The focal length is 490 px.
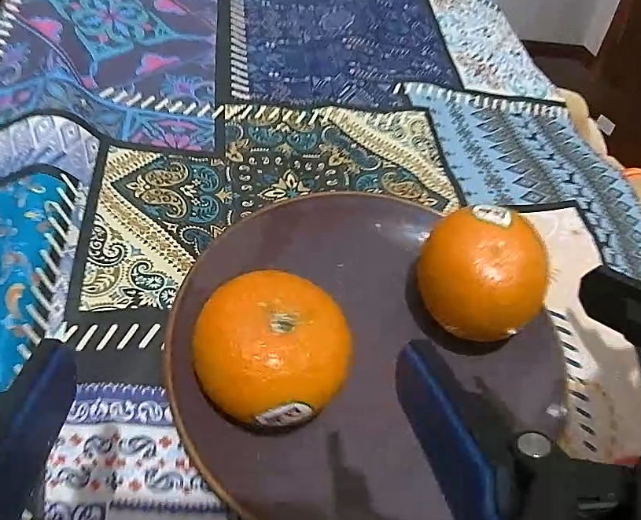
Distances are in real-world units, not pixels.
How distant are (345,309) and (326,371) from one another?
2.57 inches

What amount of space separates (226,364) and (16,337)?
0.10 metres

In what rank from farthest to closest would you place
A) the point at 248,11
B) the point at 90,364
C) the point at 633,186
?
the point at 248,11 > the point at 633,186 > the point at 90,364

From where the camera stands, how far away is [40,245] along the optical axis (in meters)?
0.21

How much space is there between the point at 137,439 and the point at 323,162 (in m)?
0.21

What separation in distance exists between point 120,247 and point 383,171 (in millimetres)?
177

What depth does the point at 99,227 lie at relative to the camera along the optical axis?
0.785ft

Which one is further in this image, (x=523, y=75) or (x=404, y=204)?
(x=523, y=75)

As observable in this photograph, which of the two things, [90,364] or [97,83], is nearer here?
[90,364]

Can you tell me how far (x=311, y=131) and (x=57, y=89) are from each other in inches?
6.88

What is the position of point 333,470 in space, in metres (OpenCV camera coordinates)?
(0.008, 0.088, 0.190)

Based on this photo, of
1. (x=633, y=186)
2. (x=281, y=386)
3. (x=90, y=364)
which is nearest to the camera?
(x=281, y=386)

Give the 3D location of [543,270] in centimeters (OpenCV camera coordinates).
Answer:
(10.9, 0.7, 21.8)

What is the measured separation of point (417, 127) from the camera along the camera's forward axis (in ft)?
1.15

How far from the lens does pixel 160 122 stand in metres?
0.30

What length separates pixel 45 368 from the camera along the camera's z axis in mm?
89

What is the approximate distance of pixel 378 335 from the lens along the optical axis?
0.768 feet

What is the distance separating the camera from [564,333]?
25.8 centimetres

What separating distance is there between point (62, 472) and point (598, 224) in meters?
0.36

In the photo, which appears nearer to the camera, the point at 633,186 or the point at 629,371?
the point at 629,371

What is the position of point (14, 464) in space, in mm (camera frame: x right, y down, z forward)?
(-52, 38, 68)

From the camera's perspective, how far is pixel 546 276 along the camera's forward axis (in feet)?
0.72

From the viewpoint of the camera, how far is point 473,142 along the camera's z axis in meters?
0.36
